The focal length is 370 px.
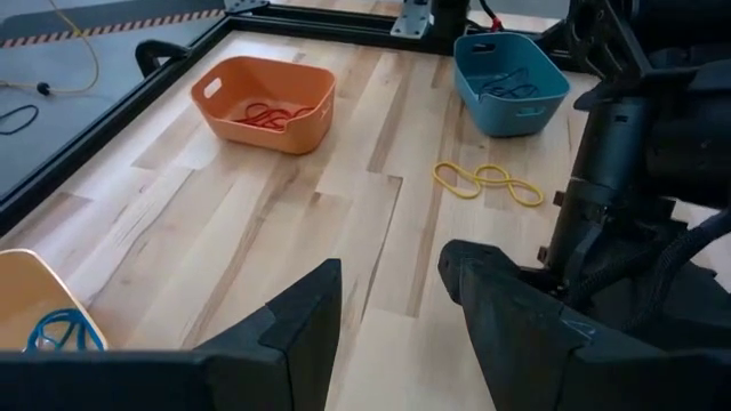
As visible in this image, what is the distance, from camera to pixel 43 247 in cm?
34.8

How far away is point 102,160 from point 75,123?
1.91 metres

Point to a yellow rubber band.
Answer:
(487, 180)

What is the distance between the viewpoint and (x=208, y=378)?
3.6 cm

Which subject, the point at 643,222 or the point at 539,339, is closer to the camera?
the point at 539,339

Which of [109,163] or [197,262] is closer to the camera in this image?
[197,262]

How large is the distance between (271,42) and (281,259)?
422 millimetres

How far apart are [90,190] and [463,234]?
396 millimetres

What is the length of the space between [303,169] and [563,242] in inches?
10.92

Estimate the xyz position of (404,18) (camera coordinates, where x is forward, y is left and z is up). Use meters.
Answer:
(0.601, -0.059, 0.310)

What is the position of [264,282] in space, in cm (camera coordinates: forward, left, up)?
(32.4, 9.1, -6.5)

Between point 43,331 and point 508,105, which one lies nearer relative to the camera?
point 43,331

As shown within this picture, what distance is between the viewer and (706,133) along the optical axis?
0.487 ft

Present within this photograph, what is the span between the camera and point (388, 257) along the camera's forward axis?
0.34 m

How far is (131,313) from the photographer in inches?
12.02

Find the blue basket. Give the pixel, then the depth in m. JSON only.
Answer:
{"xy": [509, 70], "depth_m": 0.516}

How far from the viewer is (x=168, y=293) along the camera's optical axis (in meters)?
0.32

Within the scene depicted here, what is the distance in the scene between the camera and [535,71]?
477 mm

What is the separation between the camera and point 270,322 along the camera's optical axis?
0.07 metres
